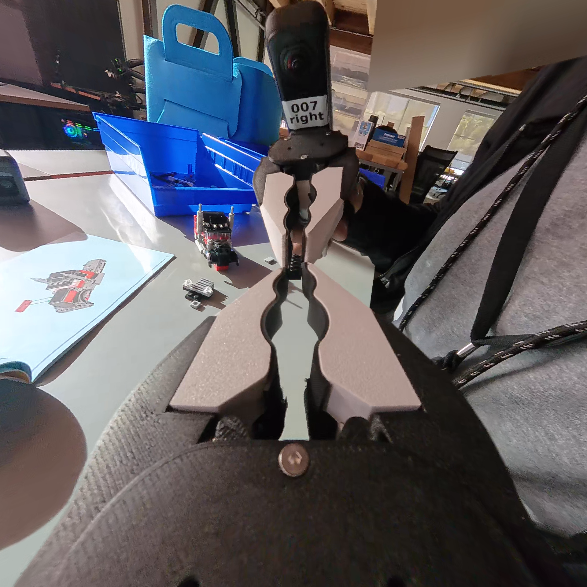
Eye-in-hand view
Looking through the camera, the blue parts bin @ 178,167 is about 62.1 cm away.
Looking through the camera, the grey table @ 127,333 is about 21.1 cm away.
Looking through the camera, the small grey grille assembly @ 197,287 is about 26.8 cm away.
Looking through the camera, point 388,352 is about 7.9 cm away.
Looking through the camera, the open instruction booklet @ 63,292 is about 23.0 cm away.
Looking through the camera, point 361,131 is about 156.3 cm away.
